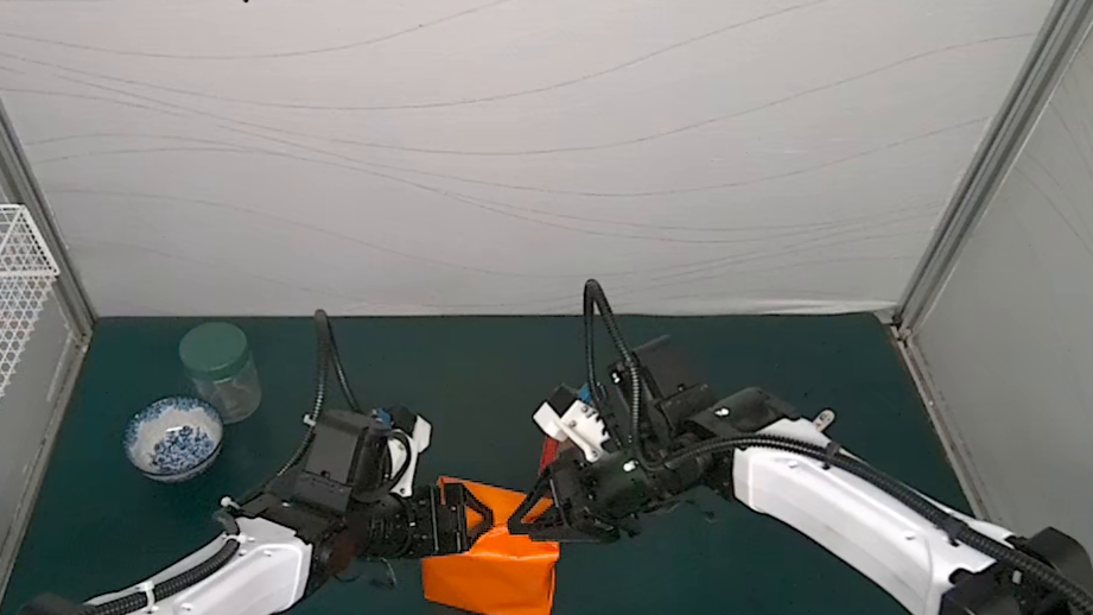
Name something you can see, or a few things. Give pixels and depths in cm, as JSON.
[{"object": "green lidded glass jar", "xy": [217, 357], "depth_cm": 105.6}, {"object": "blue white ceramic bowl", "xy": [173, 438], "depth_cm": 109.5}]
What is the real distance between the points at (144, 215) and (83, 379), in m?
0.245
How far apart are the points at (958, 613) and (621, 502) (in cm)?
31.3
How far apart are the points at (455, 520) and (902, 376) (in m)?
0.739
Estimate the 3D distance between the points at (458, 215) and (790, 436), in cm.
63.1
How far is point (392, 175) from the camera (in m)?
1.100
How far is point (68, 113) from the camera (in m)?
1.023
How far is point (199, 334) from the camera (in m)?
1.080
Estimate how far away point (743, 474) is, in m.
0.624
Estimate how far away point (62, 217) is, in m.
1.149
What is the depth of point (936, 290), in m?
1.216
